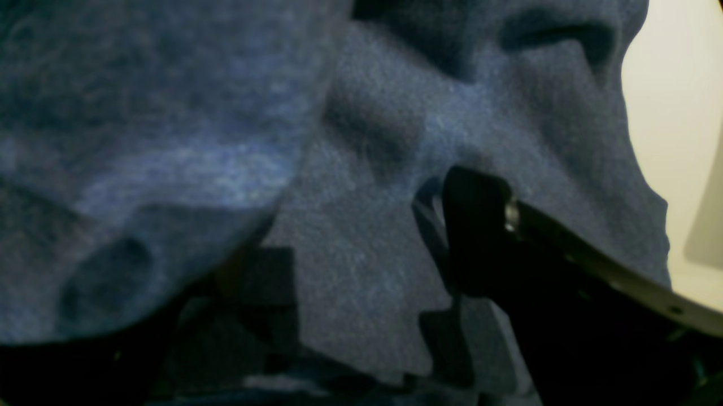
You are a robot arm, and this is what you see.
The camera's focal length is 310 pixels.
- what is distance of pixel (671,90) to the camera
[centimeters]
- Around 18 cm.
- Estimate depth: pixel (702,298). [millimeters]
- Around 200 mm.
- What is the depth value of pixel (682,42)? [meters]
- Around 0.18 m.
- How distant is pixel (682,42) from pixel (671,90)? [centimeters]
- Around 3 cm.
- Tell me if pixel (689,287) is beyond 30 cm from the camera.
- No.
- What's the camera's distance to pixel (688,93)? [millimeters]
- Around 187 mm.
